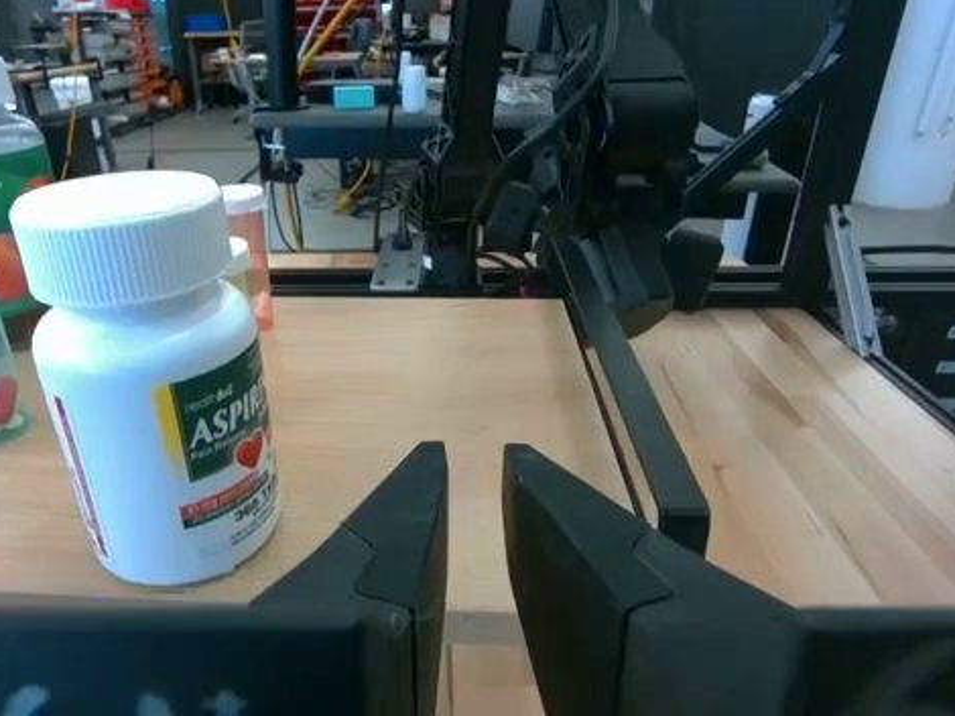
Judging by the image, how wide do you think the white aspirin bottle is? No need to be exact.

47 mm

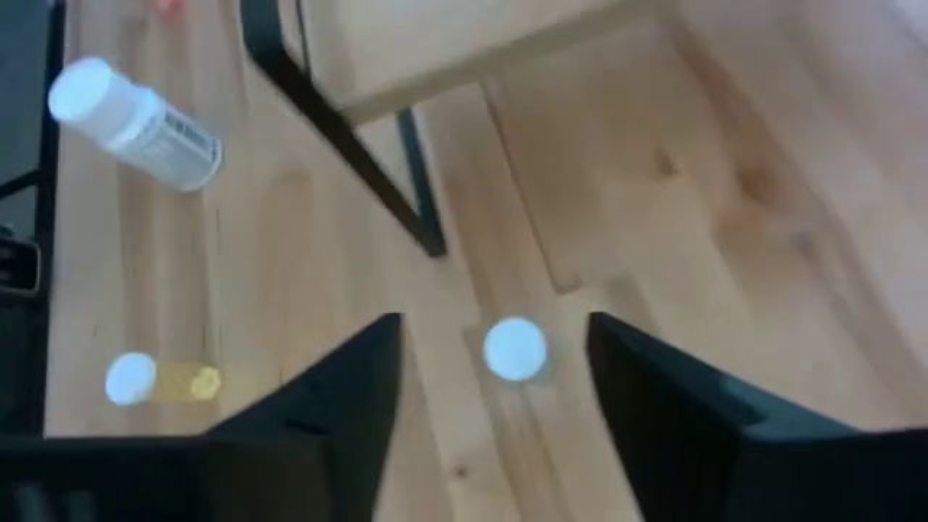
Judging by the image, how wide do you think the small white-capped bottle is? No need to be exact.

27 mm

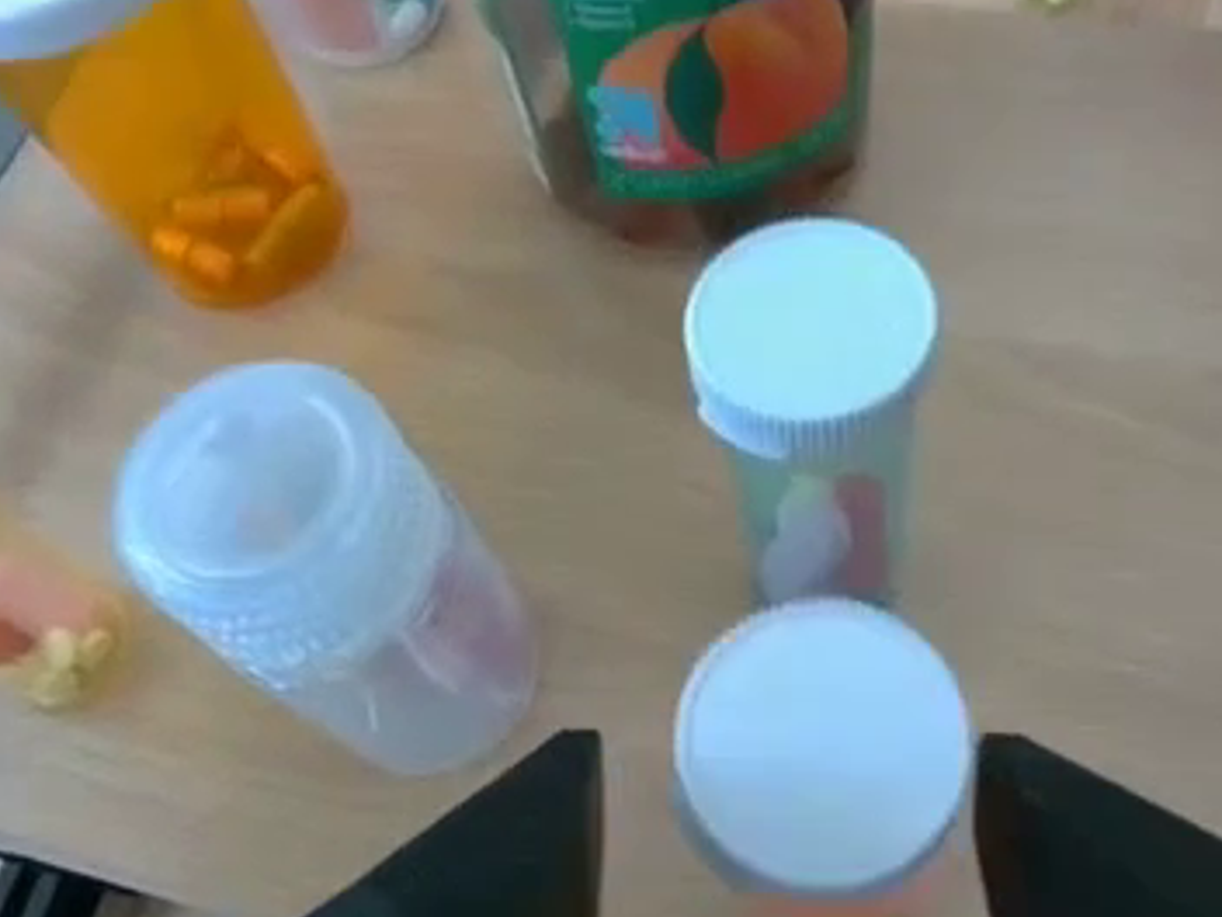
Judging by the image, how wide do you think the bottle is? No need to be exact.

26 mm

